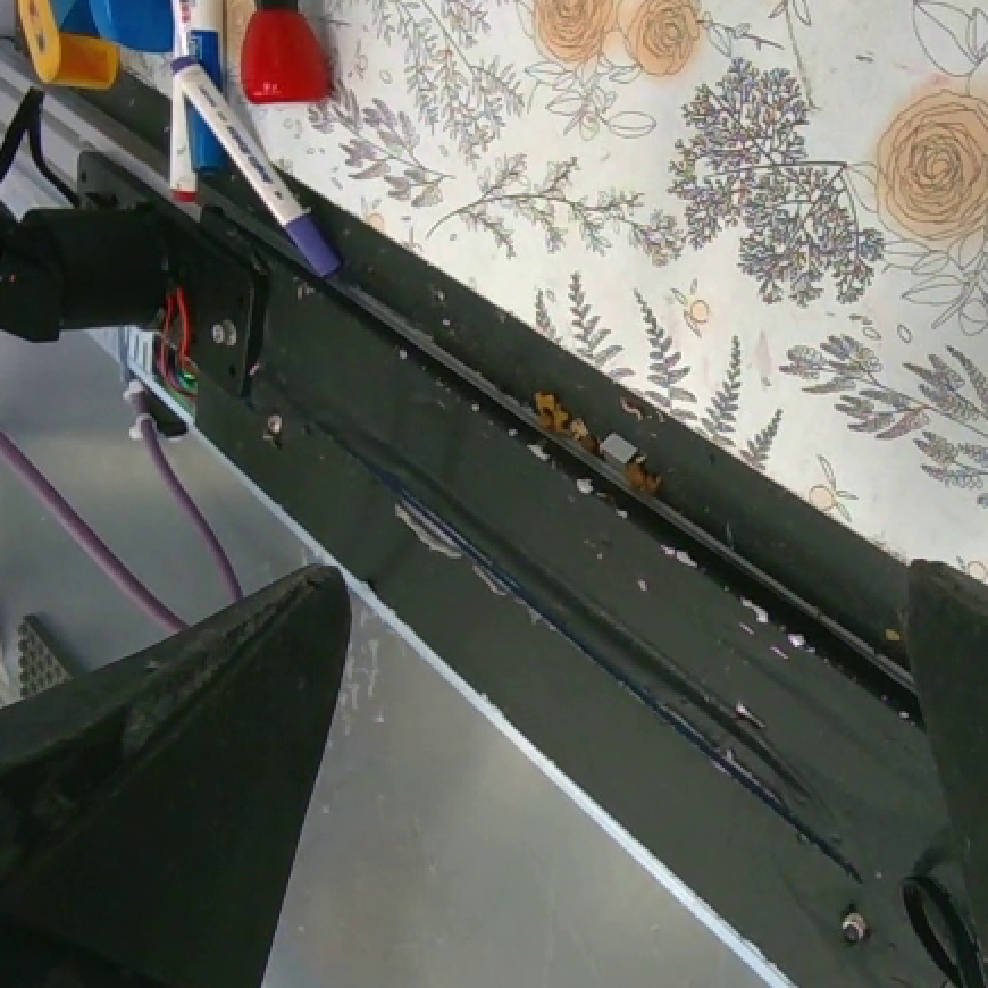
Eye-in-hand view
Question: Shove the red-and-black stamp at <278, 46> toward the black rail at <612, 518>: does it go right or left in this picture?
Answer: right

Question: From this camera angle, which side of the black rail at <612, 518> should you search to find the red-and-black stamp at <278, 46>: right or left?
Answer: left

